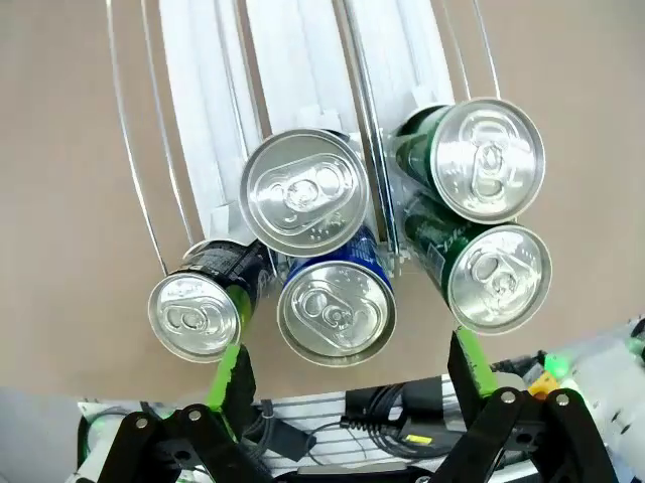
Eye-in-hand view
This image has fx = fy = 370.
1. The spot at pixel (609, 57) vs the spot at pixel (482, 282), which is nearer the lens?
The spot at pixel (482, 282).
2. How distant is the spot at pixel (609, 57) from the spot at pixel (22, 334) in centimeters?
72.4 cm.
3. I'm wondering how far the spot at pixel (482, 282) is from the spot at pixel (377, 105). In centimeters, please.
16.6 cm.
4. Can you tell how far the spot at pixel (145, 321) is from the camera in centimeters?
32.3 cm.
